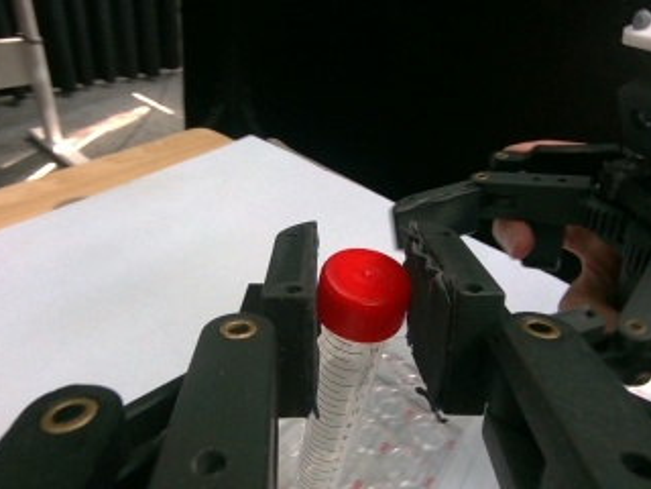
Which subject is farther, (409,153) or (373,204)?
(409,153)

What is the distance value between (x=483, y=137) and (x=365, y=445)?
84.3 cm

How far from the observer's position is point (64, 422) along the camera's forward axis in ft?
0.182

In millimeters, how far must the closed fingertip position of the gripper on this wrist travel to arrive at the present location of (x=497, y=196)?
116

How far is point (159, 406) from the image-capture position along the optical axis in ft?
0.219

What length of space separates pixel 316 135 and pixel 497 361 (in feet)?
4.331

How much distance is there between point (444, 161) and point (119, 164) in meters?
0.752

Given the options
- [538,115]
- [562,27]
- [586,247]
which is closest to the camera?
[586,247]

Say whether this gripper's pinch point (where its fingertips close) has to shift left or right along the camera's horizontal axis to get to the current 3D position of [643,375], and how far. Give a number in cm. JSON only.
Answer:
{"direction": "right", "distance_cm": 9.4}

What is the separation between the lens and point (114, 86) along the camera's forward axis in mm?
2199

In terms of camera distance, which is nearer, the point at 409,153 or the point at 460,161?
the point at 460,161

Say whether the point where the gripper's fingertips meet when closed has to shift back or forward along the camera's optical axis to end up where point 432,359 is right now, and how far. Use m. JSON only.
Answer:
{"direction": "back", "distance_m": 0.034}

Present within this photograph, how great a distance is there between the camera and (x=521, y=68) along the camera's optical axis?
0.864 meters

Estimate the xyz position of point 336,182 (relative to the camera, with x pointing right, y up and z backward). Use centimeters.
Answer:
(1.4, 7.6, -54.6)

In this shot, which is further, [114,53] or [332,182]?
[114,53]

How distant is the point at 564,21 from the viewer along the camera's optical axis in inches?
30.90

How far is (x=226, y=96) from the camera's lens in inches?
58.94

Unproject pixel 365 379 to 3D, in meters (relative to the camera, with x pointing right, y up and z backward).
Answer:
(0.009, -0.030, -0.098)

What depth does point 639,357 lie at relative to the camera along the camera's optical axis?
13.1 centimetres

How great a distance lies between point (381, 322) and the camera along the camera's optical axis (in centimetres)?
8.6

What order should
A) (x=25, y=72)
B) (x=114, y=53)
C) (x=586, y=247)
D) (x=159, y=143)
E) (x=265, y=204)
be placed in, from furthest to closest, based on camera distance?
(x=114, y=53)
(x=25, y=72)
(x=159, y=143)
(x=265, y=204)
(x=586, y=247)

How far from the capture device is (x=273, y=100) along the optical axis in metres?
1.432

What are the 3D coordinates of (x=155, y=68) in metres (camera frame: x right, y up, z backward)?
(-0.905, 0.938, -2.337)

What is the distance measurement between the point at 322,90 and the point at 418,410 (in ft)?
3.611

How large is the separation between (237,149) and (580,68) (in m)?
0.650

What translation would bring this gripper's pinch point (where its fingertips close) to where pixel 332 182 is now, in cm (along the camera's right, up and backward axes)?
(0.0, 8.4, -43.0)

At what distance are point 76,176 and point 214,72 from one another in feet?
3.479
